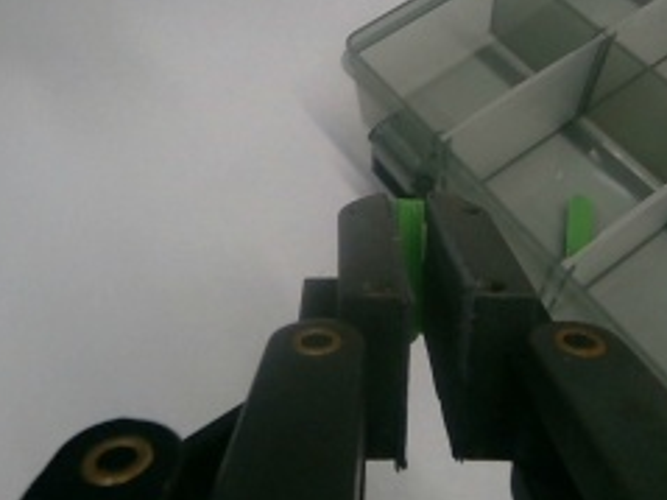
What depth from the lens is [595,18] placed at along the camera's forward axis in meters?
0.230

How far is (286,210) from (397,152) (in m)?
0.052

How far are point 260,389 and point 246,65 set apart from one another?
20.5cm

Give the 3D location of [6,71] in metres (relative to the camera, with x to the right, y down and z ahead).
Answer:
(-0.143, -0.078, 0.264)

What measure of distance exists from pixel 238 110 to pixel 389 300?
177 millimetres

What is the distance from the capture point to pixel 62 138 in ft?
0.800

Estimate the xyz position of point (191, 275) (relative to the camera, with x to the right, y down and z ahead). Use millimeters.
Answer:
(-49, 8, 210)

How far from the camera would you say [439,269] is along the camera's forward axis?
9.1cm

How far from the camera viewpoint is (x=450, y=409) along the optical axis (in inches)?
3.24

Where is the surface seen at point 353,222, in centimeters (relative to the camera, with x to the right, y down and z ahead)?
(0.3, -0.5, 9.6)

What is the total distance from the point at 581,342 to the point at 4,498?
18.5 cm

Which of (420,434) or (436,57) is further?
(436,57)

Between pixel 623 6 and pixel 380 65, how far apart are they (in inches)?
4.20

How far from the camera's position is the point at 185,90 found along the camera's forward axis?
0.245 m

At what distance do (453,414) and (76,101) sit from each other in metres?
0.225

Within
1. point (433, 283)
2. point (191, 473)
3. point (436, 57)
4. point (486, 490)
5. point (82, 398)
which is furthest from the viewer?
point (436, 57)

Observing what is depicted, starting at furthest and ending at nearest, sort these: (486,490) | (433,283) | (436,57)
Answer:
1. (436,57)
2. (486,490)
3. (433,283)

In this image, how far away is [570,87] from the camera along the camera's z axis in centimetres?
18.8

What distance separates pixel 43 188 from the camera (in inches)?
9.24

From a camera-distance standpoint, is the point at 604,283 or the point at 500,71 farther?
the point at 500,71

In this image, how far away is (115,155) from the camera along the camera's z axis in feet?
0.776

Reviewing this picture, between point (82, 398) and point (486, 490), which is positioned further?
point (82, 398)

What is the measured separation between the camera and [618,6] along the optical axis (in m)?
0.231
